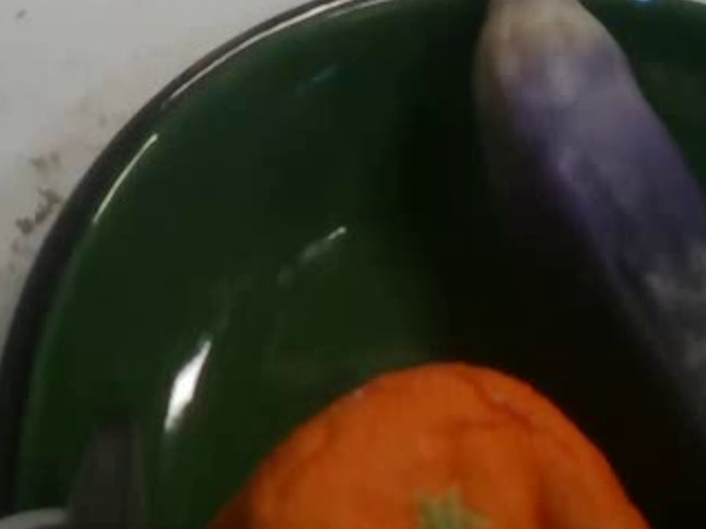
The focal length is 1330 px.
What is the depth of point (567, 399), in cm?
22.5
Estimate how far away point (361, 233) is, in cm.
25.5
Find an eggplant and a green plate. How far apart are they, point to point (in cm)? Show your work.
Eggplant: pixel (603, 202), depth ≈ 22.2 cm
Green plate: pixel (277, 242), depth ≈ 24.8 cm
Offset in the image plane ≈ 5.2 cm
Depth offset = 24.8 - 22.2 = 2.6 cm
Total distance = √(offset in the image plane² + depth offset²) = √(5.2² + 2.6²) = 5.8 cm
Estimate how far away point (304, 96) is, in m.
0.248
